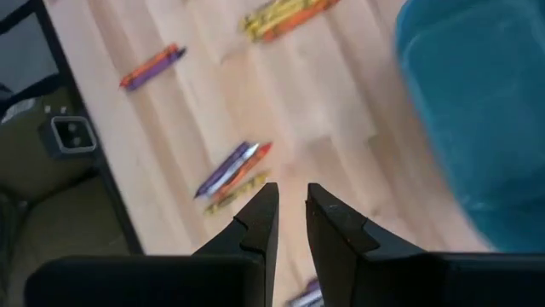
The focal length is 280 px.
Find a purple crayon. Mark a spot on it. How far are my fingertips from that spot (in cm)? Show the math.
Where the fingertips would meet: at (297, 200), depth ≈ 10.9 cm
Purple crayon: at (243, 147), depth ≈ 31.0 cm
Ahead = object depth - fingertip depth = 31.0 - 10.9 = 20.1 cm
Right of the fingertips ≈ -4.1 cm
Down from the fingertips ≈ -2.4 cm
Straight-line distance = sqrt(ahead^2 + right^2 + down^2) = sqrt(20.1^2 + (-4.1)^2 + (-2.4)^2) = 20.7 cm
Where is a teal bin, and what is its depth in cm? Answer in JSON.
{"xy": [470, 42], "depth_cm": 24.5}
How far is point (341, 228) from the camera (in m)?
0.07
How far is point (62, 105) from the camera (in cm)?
35.3
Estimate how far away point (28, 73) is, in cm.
148.3
